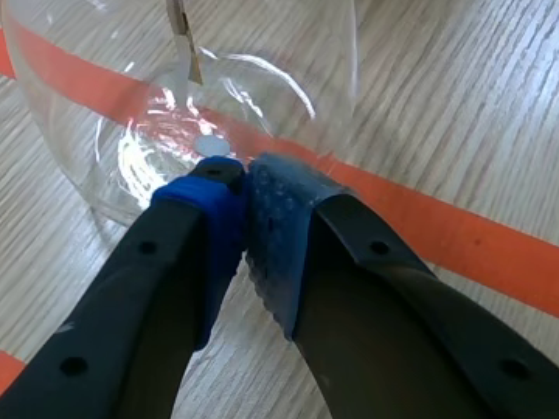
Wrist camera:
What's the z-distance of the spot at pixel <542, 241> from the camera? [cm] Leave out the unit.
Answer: 17.7
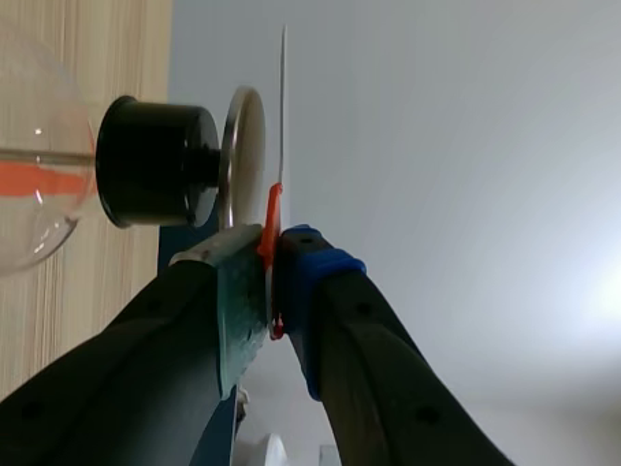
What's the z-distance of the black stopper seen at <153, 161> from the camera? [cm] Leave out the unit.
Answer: 14.9
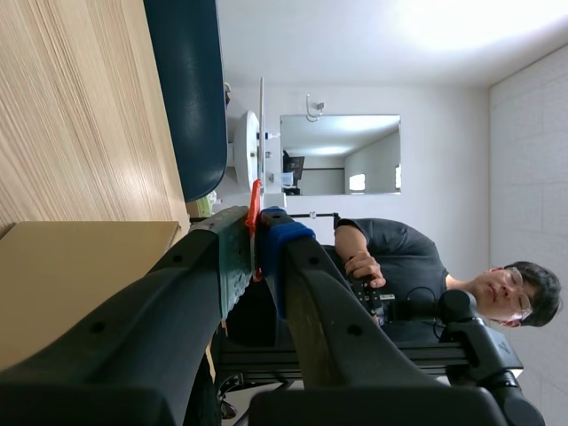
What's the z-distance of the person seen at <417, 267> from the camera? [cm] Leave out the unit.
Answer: 110.0
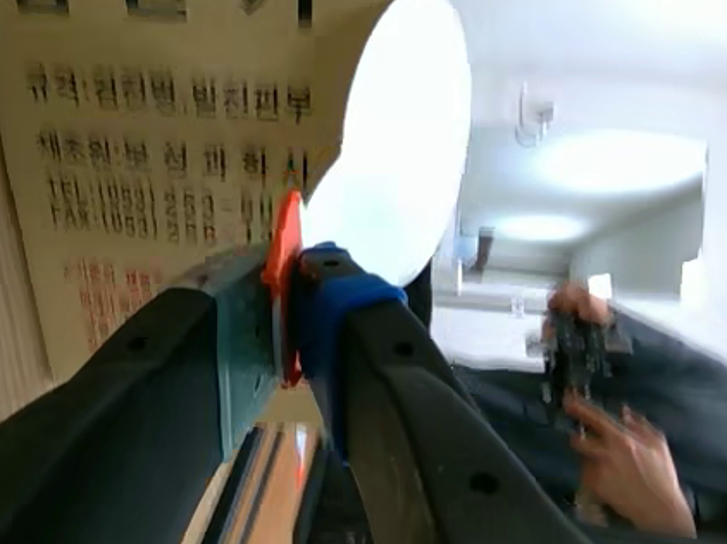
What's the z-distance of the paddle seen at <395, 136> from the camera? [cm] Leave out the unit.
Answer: 15.7
